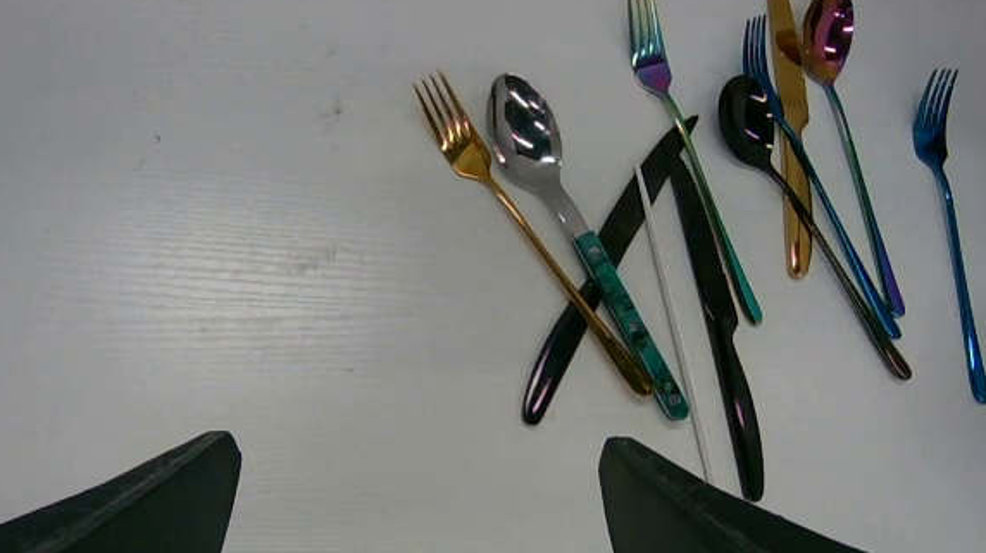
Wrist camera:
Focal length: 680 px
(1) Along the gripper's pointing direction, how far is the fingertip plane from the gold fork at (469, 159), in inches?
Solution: 9.7 inches along the approach axis.
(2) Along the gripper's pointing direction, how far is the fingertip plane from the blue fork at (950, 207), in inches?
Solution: 10.7 inches along the approach axis.
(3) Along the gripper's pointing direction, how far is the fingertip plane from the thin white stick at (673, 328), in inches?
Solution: 7.1 inches along the approach axis.
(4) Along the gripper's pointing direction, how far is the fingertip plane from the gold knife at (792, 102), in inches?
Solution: 12.4 inches along the approach axis.
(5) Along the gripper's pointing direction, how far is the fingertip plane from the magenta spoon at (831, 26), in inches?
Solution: 13.5 inches along the approach axis.
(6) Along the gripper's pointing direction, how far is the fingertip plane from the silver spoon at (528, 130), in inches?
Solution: 9.8 inches along the approach axis.
